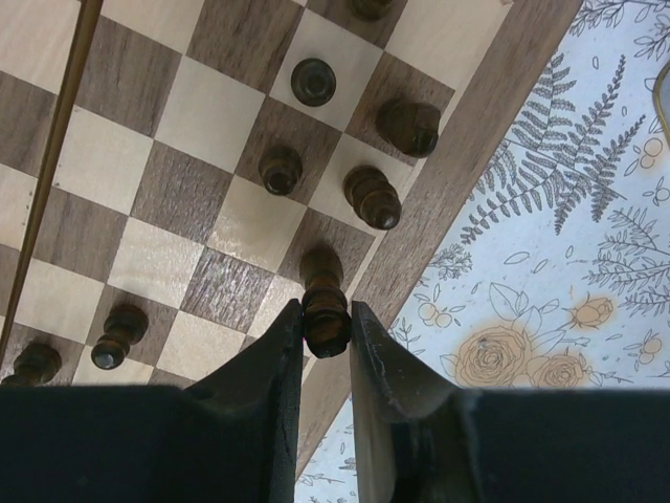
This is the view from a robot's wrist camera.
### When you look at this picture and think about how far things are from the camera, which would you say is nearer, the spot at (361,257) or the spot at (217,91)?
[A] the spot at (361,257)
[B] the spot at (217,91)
B

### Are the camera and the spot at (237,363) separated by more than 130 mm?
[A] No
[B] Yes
A

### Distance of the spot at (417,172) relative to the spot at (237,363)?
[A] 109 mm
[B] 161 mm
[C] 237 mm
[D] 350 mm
A

